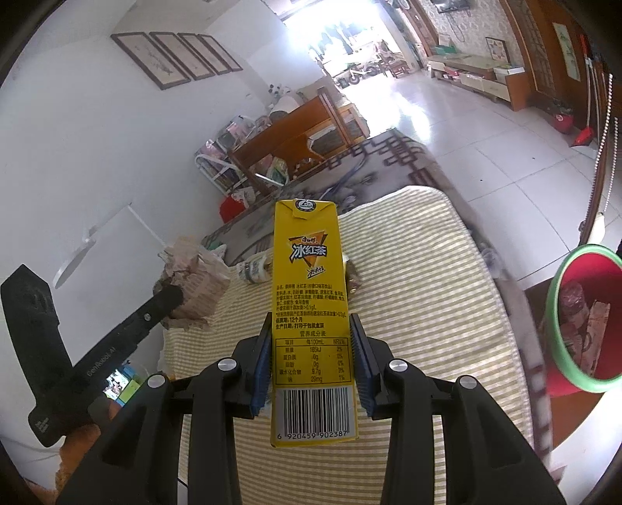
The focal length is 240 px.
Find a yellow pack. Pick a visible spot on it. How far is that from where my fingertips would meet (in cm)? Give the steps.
Where the fingertips would meet: pixel (313, 327), depth ≈ 12.9 cm
Yellow pack: pixel (314, 409), depth ≈ 8.3 cm
Ahead = object depth - fingertip depth = 8.3 - 12.9 = -4.6 cm
Right of the fingertips ≈ 0.0 cm
Down from the fingertips ≈ 2.2 cm
Total distance = √(ahead² + right² + down²) = √((-4.6)² + 0.0² + 2.2²) = 5.1 cm
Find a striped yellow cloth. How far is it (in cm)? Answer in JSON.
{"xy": [428, 297], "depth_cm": 28.5}
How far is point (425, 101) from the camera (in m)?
2.215
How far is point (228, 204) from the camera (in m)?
1.179
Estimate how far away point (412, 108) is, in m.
2.259
